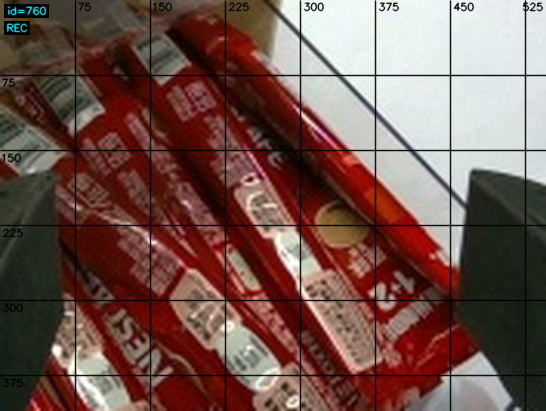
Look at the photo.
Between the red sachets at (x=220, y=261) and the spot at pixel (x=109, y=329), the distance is 0.031 meters.
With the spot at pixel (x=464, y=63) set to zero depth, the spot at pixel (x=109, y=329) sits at -0.174 meters.
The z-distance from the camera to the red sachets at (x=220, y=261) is 0.165 meters.
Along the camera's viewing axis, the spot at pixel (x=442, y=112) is 0.302 meters out.
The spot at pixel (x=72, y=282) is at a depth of 0.154 meters.
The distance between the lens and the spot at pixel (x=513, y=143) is 0.294 meters.
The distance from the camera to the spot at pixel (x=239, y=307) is 0.148 meters.
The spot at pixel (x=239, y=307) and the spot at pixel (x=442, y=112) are 0.186 meters apart.
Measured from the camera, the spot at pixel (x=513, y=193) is 0.090 meters away.
